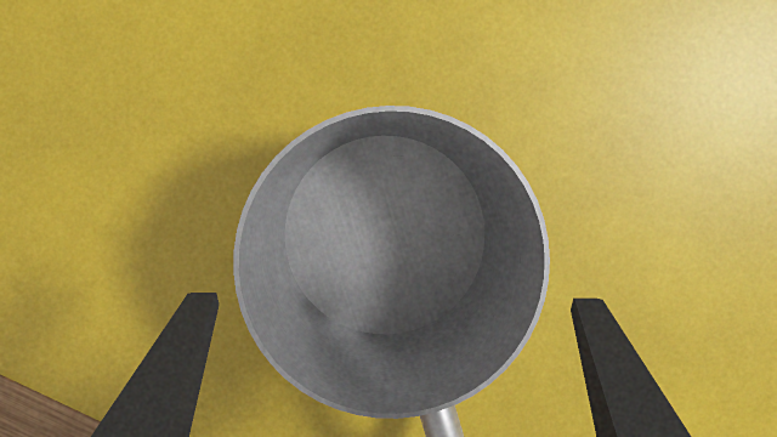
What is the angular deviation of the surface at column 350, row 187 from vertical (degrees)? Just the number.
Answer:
90
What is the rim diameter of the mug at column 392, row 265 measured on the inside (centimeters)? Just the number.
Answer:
7.6
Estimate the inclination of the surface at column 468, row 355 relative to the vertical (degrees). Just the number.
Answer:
4
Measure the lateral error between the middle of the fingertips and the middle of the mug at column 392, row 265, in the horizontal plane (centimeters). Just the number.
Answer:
0.4
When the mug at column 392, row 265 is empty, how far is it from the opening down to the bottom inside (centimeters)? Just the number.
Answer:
5.8
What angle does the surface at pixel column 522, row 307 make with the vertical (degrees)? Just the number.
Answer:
3
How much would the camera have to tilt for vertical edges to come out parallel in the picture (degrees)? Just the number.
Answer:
84
